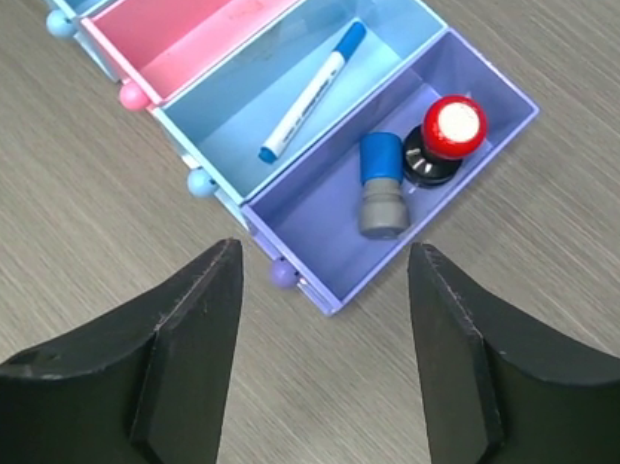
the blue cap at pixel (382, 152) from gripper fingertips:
22.3 centimetres
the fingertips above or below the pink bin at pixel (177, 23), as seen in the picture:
Below
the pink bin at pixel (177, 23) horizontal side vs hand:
Left
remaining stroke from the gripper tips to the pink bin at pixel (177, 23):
26.1 centimetres
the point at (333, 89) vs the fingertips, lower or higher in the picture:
Higher
